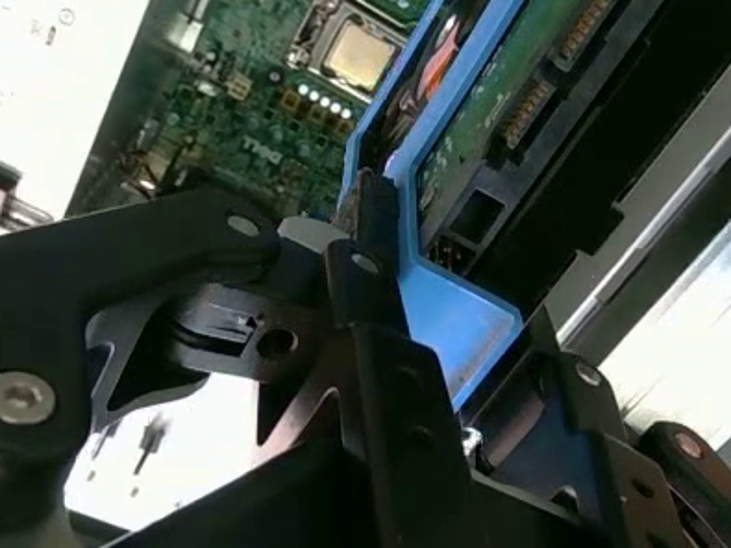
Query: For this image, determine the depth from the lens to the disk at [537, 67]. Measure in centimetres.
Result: That's 12.4 cm.
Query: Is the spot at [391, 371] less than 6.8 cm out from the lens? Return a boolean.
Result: False
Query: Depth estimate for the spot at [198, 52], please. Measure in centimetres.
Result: Looks like 44.3 cm.
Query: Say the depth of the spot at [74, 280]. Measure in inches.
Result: I'd estimate 3.3 in.
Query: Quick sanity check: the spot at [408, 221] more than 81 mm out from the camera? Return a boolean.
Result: True
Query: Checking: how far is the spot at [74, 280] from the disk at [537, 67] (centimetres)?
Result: Around 8.2 cm.
